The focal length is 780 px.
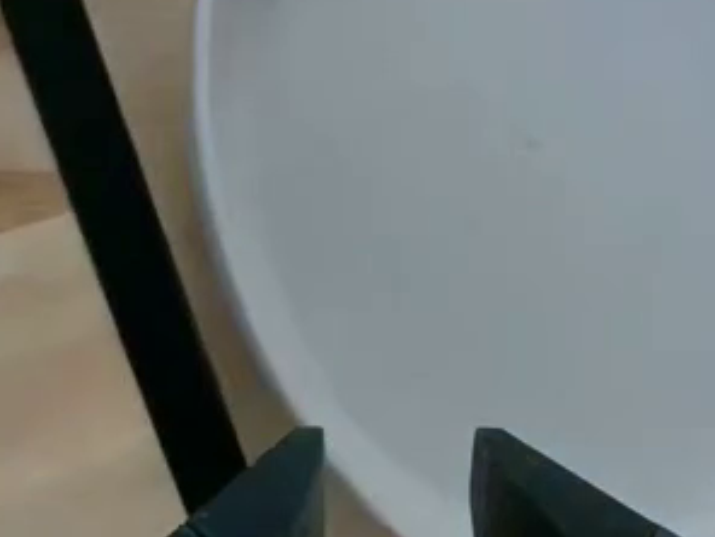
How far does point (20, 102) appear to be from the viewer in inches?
10.79

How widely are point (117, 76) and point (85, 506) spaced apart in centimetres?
15.7

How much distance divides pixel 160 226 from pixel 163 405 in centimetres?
6.7

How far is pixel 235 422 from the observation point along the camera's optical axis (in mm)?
298

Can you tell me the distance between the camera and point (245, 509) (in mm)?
76

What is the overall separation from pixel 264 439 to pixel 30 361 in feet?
0.301

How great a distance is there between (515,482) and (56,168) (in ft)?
0.777

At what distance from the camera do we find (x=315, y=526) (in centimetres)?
8.5

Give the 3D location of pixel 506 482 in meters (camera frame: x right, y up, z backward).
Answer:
(0.017, -0.024, -0.087)

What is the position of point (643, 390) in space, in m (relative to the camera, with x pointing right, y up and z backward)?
(0.067, -0.029, -0.183)

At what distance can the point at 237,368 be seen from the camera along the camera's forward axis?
299mm

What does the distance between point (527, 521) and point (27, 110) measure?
0.250 meters

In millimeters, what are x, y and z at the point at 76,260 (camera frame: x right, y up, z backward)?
(-101, 3, -280)

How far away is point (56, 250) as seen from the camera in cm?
27.7

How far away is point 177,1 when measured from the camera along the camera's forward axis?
29.4cm

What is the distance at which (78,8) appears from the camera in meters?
0.281

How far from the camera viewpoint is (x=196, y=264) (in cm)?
29.5
